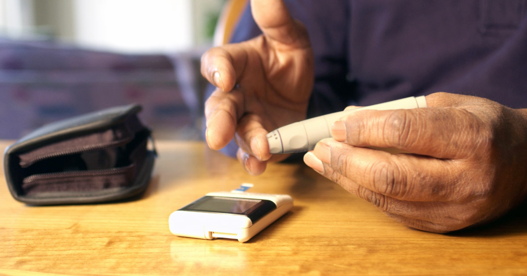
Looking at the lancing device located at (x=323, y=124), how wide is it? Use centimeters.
1.4 cm
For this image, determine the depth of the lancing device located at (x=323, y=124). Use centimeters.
35.0 cm
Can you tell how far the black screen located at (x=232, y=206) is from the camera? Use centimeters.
32.7 cm
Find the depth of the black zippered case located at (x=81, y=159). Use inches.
15.5 in
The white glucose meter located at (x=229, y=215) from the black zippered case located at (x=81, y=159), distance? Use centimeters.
14.2 cm
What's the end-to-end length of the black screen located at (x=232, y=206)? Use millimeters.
57 mm
